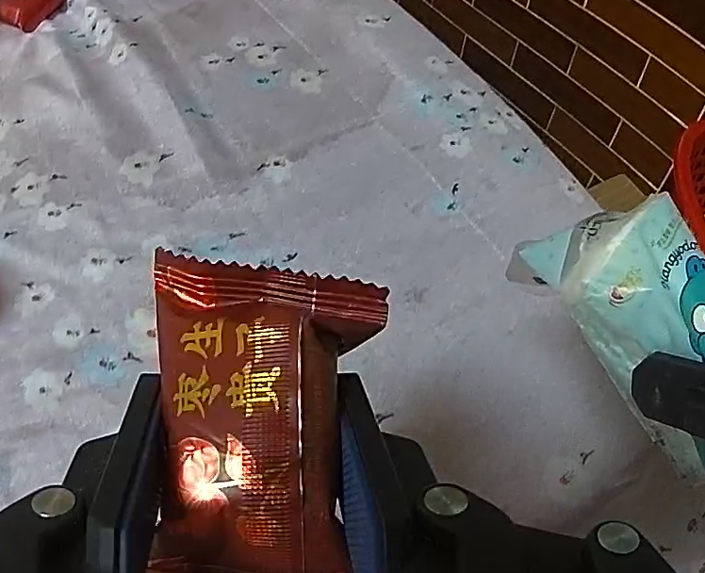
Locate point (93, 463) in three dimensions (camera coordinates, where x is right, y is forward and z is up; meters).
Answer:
(-0.041, 0.084, -0.030)

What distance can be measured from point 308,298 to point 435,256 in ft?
0.614

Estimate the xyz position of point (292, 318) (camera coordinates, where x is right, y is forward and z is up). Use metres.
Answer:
(-0.011, 0.105, -0.006)

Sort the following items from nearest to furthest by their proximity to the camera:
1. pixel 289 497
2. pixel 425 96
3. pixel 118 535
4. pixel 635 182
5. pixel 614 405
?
pixel 118 535 → pixel 289 497 → pixel 614 405 → pixel 425 96 → pixel 635 182

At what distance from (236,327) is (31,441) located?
16.4 centimetres

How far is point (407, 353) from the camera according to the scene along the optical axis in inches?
10.07

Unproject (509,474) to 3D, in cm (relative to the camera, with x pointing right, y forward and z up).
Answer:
(6.7, 22.8, -7.8)

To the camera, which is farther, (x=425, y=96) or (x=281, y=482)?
(x=425, y=96)

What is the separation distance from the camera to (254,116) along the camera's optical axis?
1.103ft

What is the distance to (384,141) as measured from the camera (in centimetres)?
33.3

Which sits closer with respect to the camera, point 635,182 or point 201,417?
point 201,417

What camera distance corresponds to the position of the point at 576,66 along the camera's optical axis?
716 millimetres

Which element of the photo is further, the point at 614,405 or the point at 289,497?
the point at 614,405

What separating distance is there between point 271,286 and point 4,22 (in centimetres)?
43.6

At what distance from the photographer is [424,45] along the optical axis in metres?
0.394

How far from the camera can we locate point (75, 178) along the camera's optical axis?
293 millimetres

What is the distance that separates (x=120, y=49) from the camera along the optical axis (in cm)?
35.4

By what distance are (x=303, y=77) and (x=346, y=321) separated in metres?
0.295

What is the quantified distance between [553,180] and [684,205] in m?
0.083

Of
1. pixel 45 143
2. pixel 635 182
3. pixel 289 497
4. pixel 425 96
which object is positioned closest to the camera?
pixel 289 497

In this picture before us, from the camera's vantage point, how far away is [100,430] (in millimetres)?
218

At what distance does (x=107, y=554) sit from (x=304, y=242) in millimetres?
226

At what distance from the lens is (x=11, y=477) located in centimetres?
19.8
